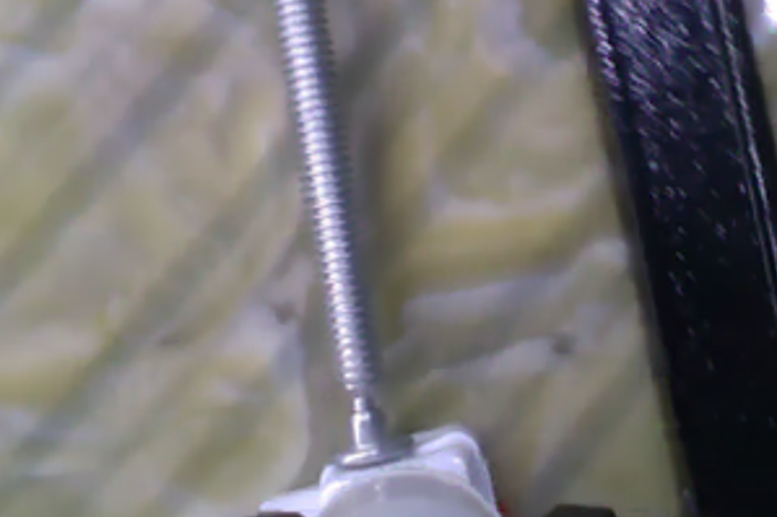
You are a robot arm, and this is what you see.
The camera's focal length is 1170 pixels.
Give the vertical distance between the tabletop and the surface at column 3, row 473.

0.0cm

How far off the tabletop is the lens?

34.3cm

